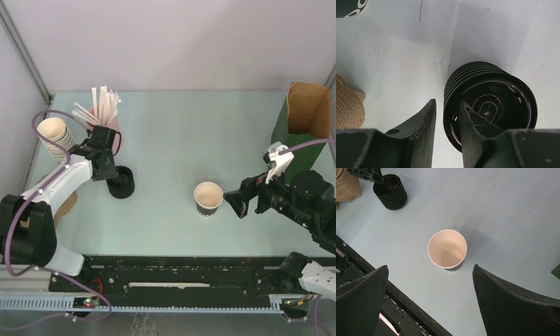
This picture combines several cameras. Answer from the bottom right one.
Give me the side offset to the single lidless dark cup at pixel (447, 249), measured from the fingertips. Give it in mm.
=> 46 to the right
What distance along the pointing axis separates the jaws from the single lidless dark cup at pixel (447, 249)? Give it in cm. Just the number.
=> 18.9
